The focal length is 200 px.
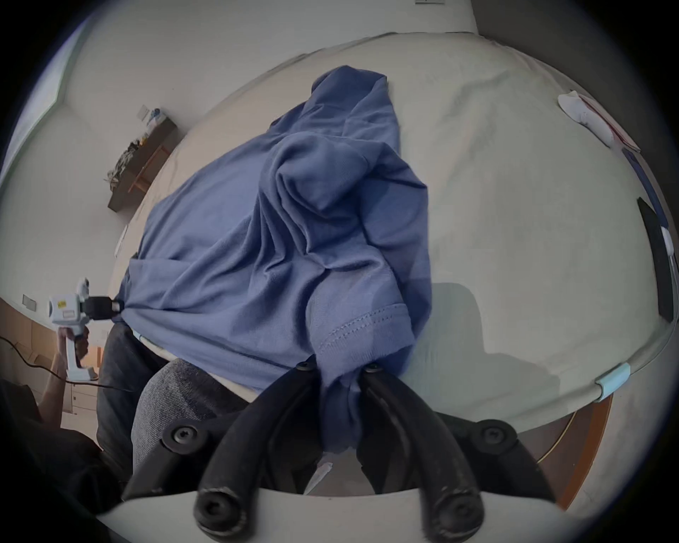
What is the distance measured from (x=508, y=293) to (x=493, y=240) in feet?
0.114

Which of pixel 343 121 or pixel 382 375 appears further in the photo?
pixel 343 121

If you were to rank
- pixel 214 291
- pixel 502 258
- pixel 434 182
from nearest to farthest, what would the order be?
pixel 502 258 < pixel 434 182 < pixel 214 291

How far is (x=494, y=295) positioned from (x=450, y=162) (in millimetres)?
108

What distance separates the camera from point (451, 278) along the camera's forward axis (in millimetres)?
106

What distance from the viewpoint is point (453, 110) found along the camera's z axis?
0.496 ft

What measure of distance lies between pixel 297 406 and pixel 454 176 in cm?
17.2

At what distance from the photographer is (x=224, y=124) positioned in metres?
0.439

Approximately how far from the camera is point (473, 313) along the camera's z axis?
0.309 feet

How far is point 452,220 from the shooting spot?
11.6 cm

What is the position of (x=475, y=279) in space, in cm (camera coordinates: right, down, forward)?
(7.8, 0.4, 9.9)

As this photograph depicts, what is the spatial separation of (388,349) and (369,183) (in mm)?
116

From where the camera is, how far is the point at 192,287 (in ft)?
0.552

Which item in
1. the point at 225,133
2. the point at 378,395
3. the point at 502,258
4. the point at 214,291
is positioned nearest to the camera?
the point at 378,395

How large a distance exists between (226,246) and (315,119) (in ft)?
0.606

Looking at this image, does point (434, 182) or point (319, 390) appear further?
point (434, 182)

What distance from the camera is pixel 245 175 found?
0.209 meters

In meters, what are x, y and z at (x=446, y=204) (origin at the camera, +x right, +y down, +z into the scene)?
(0.074, -0.046, 0.121)

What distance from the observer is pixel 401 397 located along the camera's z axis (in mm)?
65

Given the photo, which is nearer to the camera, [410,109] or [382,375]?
[382,375]

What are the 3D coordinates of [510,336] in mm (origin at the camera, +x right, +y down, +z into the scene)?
(93, 35, 80)

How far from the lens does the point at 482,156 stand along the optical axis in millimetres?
122

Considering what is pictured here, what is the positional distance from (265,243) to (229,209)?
10.0 centimetres
